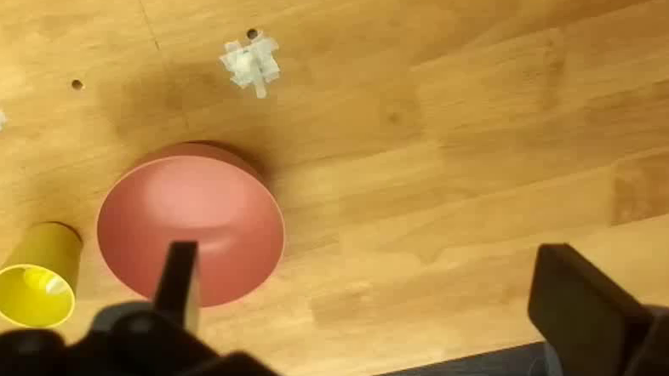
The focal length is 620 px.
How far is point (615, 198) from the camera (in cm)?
61.5
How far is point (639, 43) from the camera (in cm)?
53.1
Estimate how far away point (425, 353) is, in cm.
72.9
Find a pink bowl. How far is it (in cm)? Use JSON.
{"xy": [192, 194], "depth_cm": 59.9}
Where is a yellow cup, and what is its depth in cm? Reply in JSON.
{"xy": [33, 299], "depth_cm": 60.8}
